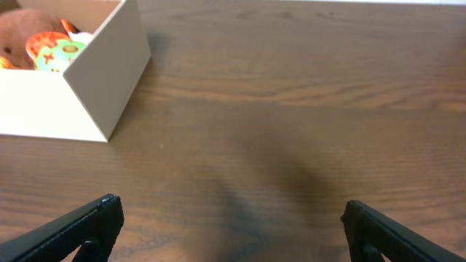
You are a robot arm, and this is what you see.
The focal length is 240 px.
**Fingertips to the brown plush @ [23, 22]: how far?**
36.9 centimeters

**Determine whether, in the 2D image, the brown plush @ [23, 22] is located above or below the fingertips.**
above

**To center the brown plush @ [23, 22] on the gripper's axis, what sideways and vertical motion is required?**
26.2 centimeters to the left; 7.2 centimeters up

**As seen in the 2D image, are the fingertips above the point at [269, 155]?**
no

